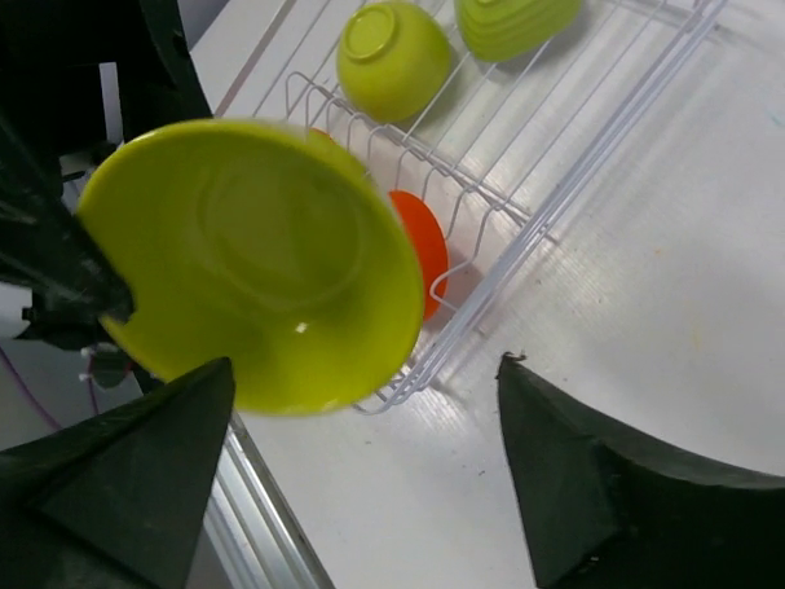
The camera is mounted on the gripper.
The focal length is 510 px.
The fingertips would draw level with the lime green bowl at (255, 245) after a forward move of 6.2 centimeters.
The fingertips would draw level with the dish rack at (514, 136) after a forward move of 32.7 centimeters.
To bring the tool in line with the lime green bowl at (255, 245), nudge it left.
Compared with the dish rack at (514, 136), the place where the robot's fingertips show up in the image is lower.
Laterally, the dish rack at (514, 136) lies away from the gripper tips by 12.1 centimeters to the right.
